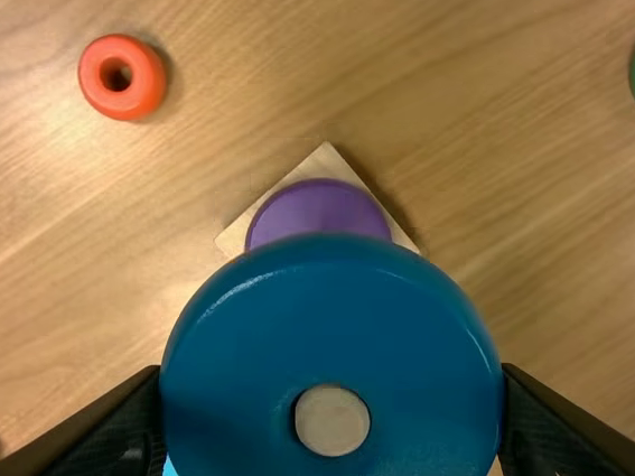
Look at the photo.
Operator: how about the pale peg near (x=332, y=420), is it farther than 0.14 m from the camera
Robot: No.
Operator: Please report the distance between the lens and the point at (x=302, y=123). A rough figure will do. Reply in plain English.
Robot: The picture puts the point at (x=302, y=123) at a depth of 0.25 m.
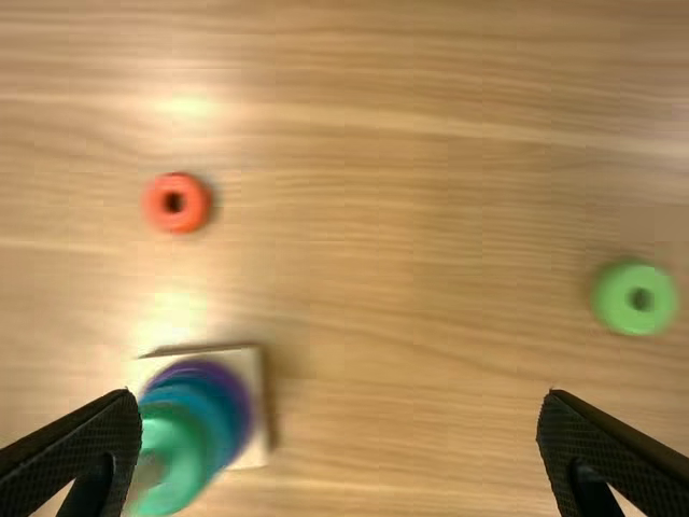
Operator: how about the point at (x=201, y=452), is it farther than 0.099 m from the camera
Robot: Yes.
Operator: Please report the distance between the lens and the point at (x=659, y=143). A rough figure will do. Reply in plain English.
Robot: The picture puts the point at (x=659, y=143) at a depth of 0.31 m.
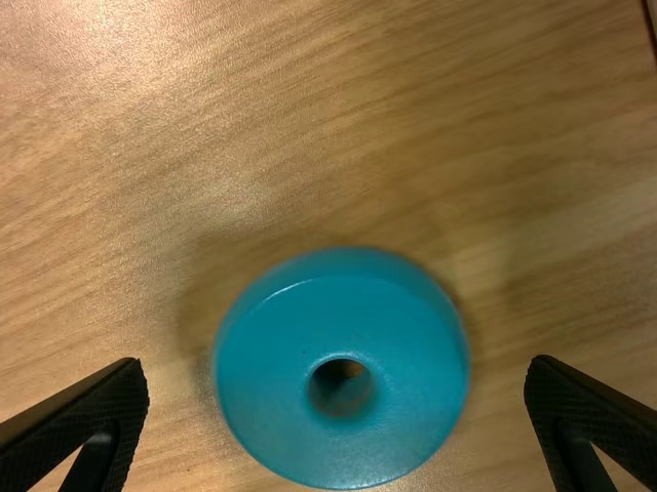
Operator: how about the point at (x=373, y=352), is it farther than 0.2 m from the camera
Robot: No.
Operator: Please report the distance between the lens and the point at (x=137, y=161). A rough figure will do. Reply in plain English.
Robot: The picture puts the point at (x=137, y=161) at a depth of 0.10 m.
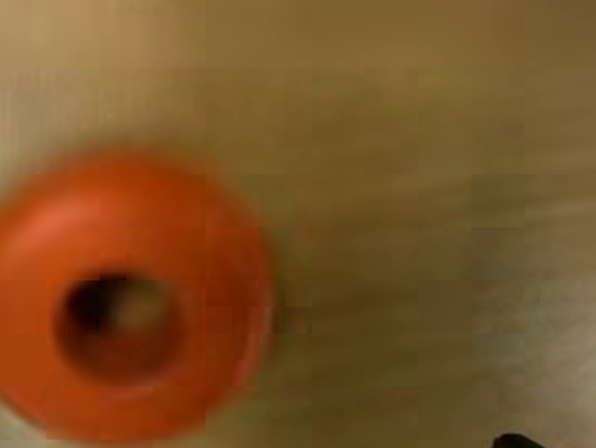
Operator: how about the point at (x=472, y=276), is it farther than 0.24 m from the camera
Robot: No.
Operator: Please report the distance between the lens and the point at (x=131, y=180). A rough figure will do. Reply in plain English.
Robot: The picture puts the point at (x=131, y=180) at a depth of 0.09 m.
